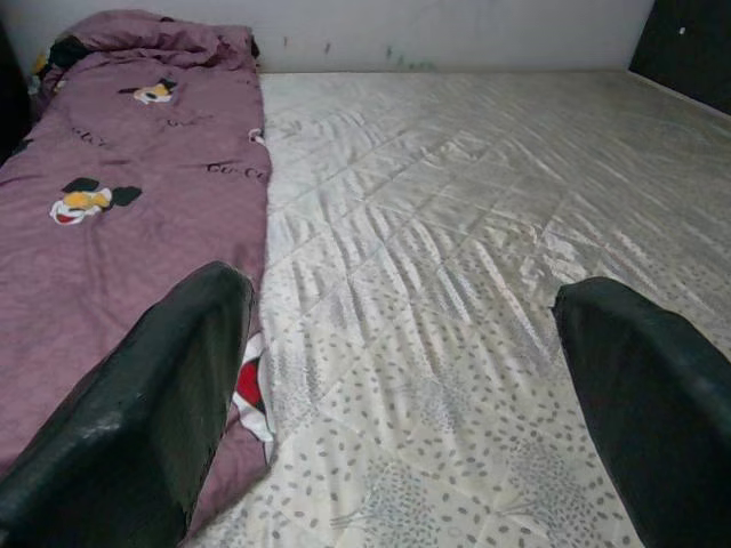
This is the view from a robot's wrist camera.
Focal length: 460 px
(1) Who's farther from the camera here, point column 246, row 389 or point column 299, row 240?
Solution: Point column 299, row 240 is the farther one.
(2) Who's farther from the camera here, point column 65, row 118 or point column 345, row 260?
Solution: Point column 65, row 118 is the farther one.
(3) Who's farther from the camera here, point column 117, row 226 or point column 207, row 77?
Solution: Point column 207, row 77 is the farther one.
